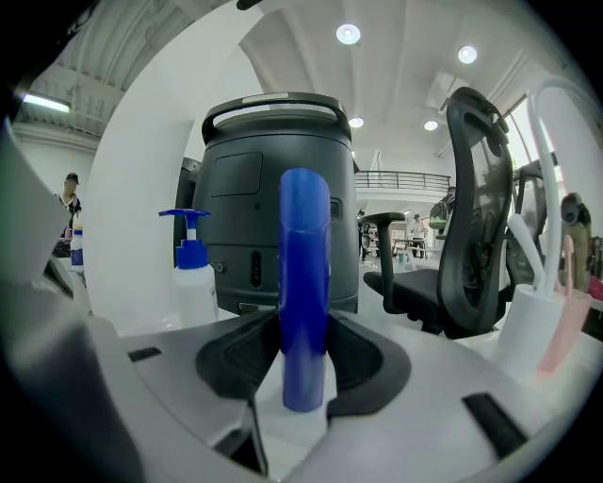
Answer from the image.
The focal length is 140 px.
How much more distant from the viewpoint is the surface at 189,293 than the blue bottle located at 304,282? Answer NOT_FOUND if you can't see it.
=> Approx. 0.9 inches
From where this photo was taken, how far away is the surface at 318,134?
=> Approx. 14.0 inches
